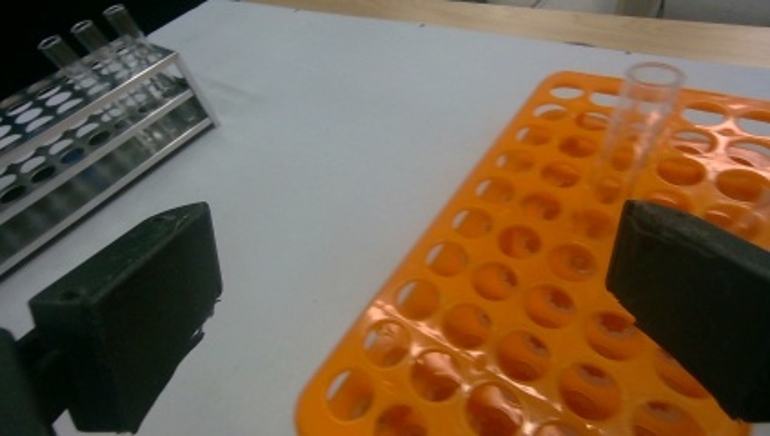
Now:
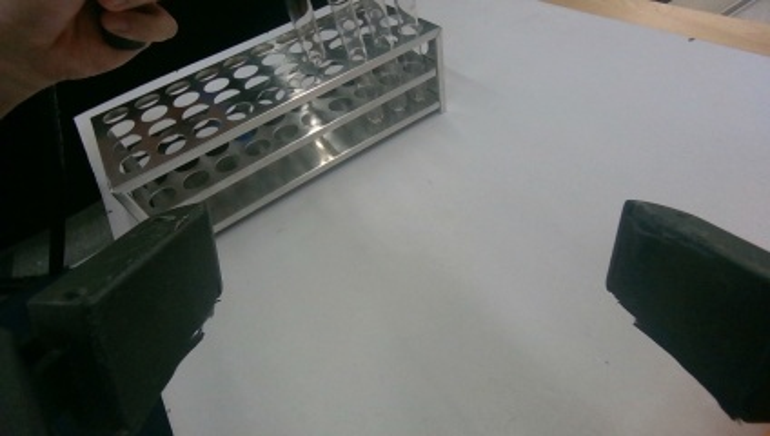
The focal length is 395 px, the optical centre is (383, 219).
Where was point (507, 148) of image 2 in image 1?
[268, 144]
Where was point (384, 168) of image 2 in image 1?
[161, 185]
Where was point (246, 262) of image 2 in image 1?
[21, 302]
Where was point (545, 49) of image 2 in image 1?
[313, 53]
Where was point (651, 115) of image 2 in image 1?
[384, 93]
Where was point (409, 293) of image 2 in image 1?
hidden
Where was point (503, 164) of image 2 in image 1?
[263, 159]
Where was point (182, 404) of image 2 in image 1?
out of view
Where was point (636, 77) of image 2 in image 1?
[379, 63]
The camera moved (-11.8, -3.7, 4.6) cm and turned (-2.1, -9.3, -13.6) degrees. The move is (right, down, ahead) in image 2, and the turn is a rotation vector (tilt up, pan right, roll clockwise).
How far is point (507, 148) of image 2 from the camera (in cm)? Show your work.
Same point in image 1: (268, 144)
Lens distortion: small
With the camera's turn undone = (268, 144) rotated by (2.1, 9.3, 13.6) degrees = (356, 114)
Parallax in x = 356 - 507 = -151 px
Pixels from centre = 356 - 383 = -27 px
Depth = (focal length × move right - pixels from centre × move ahead) / parallax = (395 × (-11.8) - (-27) × 4.6) / (-151) = (-4661 - (-124.2)) / (-151) = -4536.8 / (-151) = 30.0 cm
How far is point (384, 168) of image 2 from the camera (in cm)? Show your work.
Same point in image 1: (161, 185)
Lens distortion: small
With the camera's turn undone = (161, 185) rotated by (2.1, 9.3, 13.6) degrees = (252, 133)
Parallax in x = 252 - 384 = -132 px
Pixels from centre = 252 - 383 = -131 px
Depth = (focal length × move right - pixels from centre × move ahead) / parallax = (395 × (-11.8) - (-131) × 4.6) / (-132) = (-4661 - (-602.6)) / (-132) = -4058.4 / (-132) = 30.7 cm
